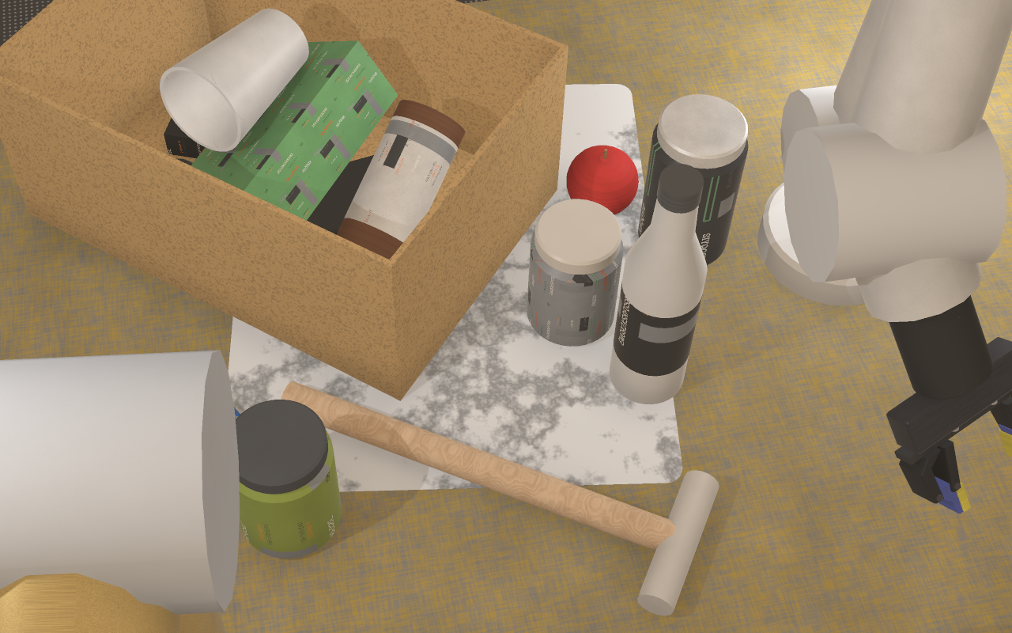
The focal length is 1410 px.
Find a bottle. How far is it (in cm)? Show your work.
Location: (661, 293)
Edge pixels: (623, 275), (702, 292)
Size in pixels = sqrt((702 - 623)^2 + (292 - 275)^2) = 81 px
Actual size: about 5.8 cm
Distance = focal length * actual size / size in pixels = 1410 * 5.8 / 81 = 101.0 cm
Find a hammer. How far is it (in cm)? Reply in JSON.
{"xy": [541, 490], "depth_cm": 104.7}
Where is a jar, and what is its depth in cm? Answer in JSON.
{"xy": [286, 479], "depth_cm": 95.1}
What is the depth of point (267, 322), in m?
1.140
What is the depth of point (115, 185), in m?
1.106
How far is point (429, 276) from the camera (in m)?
1.059
